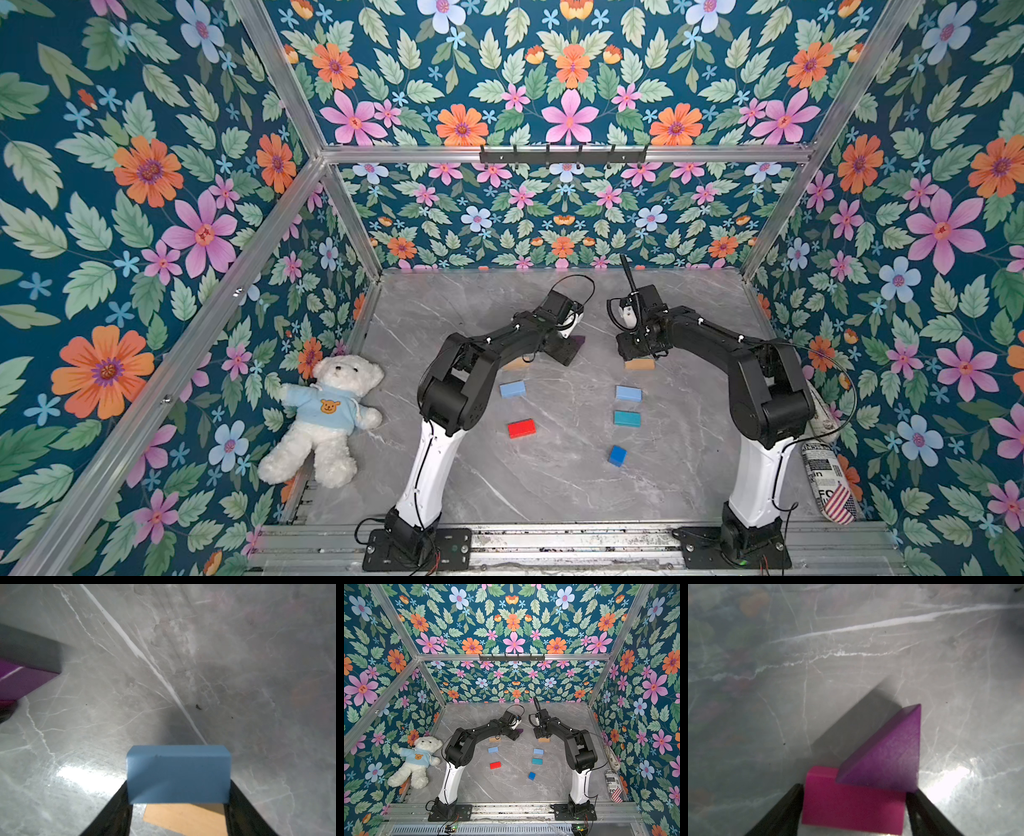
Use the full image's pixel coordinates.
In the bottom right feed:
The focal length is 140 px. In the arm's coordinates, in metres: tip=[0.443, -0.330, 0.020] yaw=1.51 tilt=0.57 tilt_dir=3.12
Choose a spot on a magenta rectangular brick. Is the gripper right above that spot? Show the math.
Magenta rectangular brick: pixel (851, 808)
Where the gripper would land: (857, 790)
Gap right in the image: about -0.004 m
Gap up in the image: about -0.004 m
Image right, in the arm's axes = (cos(yaw), sin(yaw)) = (cos(1.51), sin(1.51)) = (0.061, 0.998)
Image up, in the arm's axes = (-sin(yaw), cos(yaw)) = (-0.998, 0.061)
Move = gap right * image right + gap up * image up = -0.004 * (0.061, 0.998) + (-0.004) * (-0.998, 0.061) = (0.004, -0.004) m
New position = tip + move = (0.443, -0.330) + (0.004, -0.004) = (0.447, -0.334) m
Length of the move = sqrt(0.004^2 + (-0.004)^2) = 0.006 m
Lined up (within 0.02 m)? 0.006 < 0.02, so yes
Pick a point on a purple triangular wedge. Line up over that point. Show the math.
Purple triangular wedge: pixel (884, 758)
Where the gripper would land: (857, 790)
Gap right in the image: about 0.015 m
Gap up in the image: about 0.023 m
Image right, in the arm's axes = (cos(yaw), sin(yaw)) = (cos(1.51), sin(1.51)) = (0.061, 0.998)
Image up, in the arm's axes = (-sin(yaw), cos(yaw)) = (-0.998, 0.061)
Move = gap right * image right + gap up * image up = 0.015 * (0.061, 0.998) + 0.023 * (-0.998, 0.061) = (-0.022, 0.016) m
New position = tip + move = (0.443, -0.330) + (-0.022, 0.016) = (0.421, -0.314) m
Length of the move = sqrt((-0.022)^2 + 0.016^2) = 0.027 m
Lined up before moving (within 0.02 m)? 0.027 >= 0.02, so no
